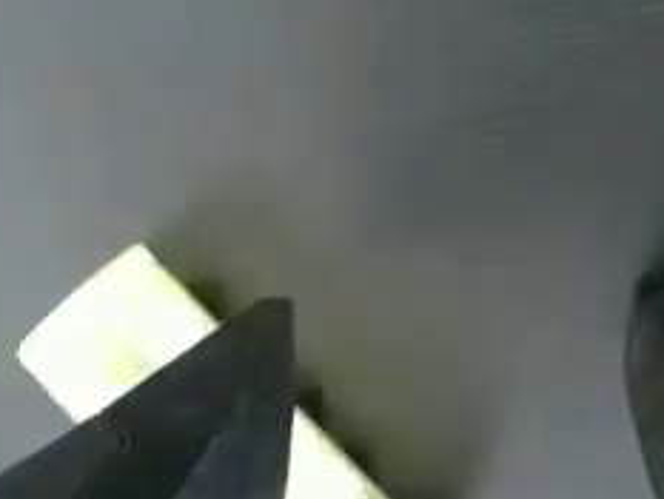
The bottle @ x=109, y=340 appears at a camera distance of 118 mm.
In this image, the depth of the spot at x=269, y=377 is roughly 89 mm.
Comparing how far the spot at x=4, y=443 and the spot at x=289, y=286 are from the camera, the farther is the spot at x=4, y=443.
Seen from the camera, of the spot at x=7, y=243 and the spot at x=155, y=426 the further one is the spot at x=7, y=243.
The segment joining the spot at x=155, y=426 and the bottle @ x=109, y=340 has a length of 47 mm.
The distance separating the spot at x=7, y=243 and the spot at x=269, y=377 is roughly 72 mm.
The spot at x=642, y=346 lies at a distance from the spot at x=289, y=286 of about 47 mm.
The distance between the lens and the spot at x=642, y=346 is 101 mm.
